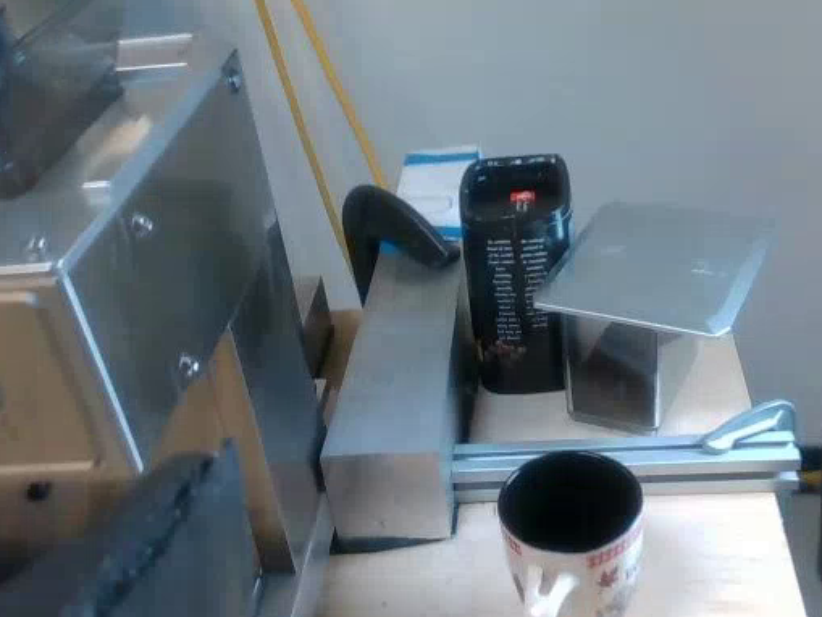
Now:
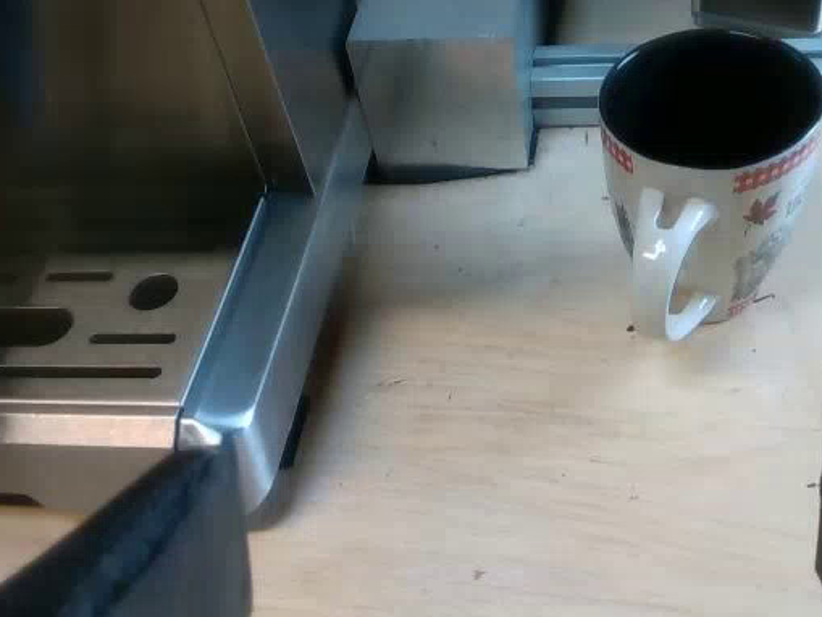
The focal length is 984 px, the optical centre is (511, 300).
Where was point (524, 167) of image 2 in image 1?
[448, 536]
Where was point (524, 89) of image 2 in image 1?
[446, 478]
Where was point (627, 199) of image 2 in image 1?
[519, 571]
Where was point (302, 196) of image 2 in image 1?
[287, 574]
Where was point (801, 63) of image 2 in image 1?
[627, 476]
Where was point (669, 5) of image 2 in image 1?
[552, 403]
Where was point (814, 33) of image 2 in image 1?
[653, 427]
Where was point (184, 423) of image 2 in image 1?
out of view
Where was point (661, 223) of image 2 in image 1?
[541, 591]
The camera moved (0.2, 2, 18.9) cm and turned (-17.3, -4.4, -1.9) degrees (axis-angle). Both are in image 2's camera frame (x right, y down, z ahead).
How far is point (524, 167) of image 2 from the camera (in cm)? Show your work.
Match in image 1: (448, 536)
Lens distortion: small
Without the rotation = (448, 536) rotated by (17.3, 4.4, 1.9) degrees = (522, 233)
Disparity in y = 233 - 167 = 66 px
Pixels from centre = 233 - 300 = -67 px
Depth = (focal length · move down - pixels from centre · move ahead) / disparity = (984 · 2 - (-67) · 18.9) / 66 = (1968 - (-1266.3)) / 66 = 3234.3 / 66 = 49.0 cm
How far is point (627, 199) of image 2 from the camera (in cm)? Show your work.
Match in image 1: (519, 571)
Lens distortion: small
Without the rotation = (519, 571) rotated by (17.3, 4.4, 1.9) degrees = (590, 269)
Disparity in y = 269 - 199 = 70 px
Pixels from centre = 269 - 300 = -31 px
Depth = (focal length · move down - pixels from centre · move ahead) / disparity = (984 · 2 - (-31) · 18.9) / 70 = (1968 - (-585.9)) / 70 = 2553.9 / 70 = 36.5 cm
